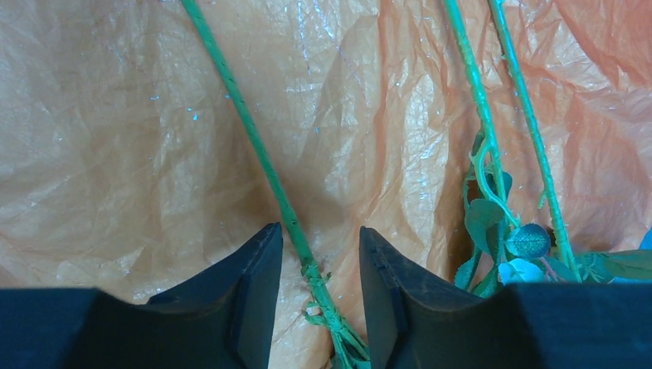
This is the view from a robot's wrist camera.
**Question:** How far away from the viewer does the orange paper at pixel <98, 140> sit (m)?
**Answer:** 0.118 m

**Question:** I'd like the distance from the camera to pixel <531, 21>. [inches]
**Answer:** 7.3 in

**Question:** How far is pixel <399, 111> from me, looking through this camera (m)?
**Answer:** 0.163 m

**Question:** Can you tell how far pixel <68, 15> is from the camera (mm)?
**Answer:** 106 mm

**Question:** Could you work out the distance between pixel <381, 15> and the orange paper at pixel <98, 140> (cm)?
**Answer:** 11.5 cm

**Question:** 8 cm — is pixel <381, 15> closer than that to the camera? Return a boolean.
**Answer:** False

